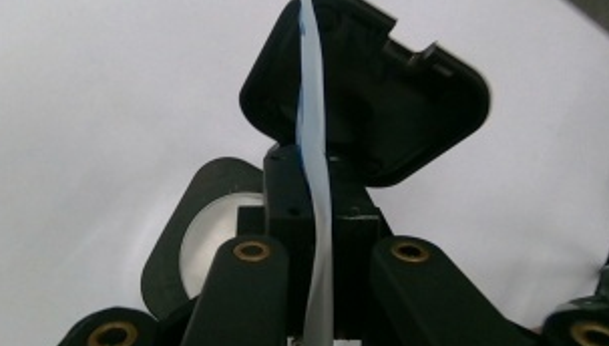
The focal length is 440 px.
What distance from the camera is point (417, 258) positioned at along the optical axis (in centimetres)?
7.7

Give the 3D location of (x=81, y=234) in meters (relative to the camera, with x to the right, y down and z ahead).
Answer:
(-0.124, 0.034, 0.230)

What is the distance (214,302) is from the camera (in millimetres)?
63

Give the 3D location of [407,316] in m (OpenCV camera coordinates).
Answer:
(0.015, 0.021, 0.065)

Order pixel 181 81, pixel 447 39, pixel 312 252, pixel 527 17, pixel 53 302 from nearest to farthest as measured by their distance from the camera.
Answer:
1. pixel 312 252
2. pixel 53 302
3. pixel 181 81
4. pixel 447 39
5. pixel 527 17

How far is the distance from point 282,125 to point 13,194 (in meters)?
0.161

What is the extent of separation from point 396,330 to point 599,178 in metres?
0.369

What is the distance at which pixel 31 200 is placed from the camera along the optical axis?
8.88 inches

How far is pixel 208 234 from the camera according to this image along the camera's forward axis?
17.7cm

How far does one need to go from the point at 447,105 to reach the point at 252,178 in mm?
83

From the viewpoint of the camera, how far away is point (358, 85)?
0.490 feet

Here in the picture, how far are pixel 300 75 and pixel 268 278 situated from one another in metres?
0.096

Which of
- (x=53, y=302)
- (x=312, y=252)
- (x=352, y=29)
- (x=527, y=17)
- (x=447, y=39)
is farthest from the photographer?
(x=527, y=17)

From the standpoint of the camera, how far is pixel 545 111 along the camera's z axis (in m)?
0.363

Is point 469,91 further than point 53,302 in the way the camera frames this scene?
No

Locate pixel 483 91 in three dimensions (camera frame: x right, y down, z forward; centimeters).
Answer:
(5.3, -2.4, 13.6)

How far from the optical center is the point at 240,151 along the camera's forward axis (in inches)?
10.72

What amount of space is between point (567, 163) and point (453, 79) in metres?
0.273

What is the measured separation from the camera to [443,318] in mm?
62

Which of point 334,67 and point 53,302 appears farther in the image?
point 53,302

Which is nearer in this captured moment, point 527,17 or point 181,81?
point 181,81

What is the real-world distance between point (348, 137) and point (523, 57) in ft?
0.870

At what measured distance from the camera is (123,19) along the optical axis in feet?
0.873
